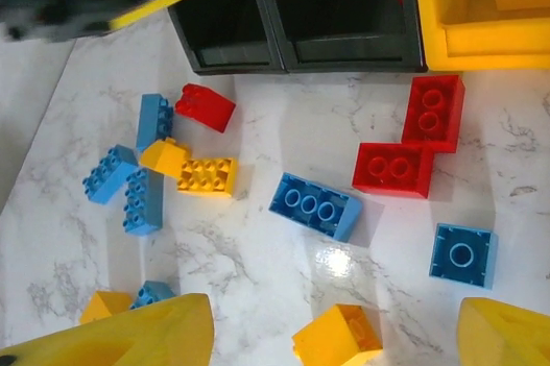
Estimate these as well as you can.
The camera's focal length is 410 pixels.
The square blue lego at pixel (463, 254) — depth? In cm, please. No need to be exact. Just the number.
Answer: 23
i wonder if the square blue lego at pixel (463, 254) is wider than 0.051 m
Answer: no
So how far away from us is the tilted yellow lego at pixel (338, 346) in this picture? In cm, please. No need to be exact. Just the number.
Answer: 24
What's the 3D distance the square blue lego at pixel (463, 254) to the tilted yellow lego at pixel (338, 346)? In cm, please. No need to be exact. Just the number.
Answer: 9
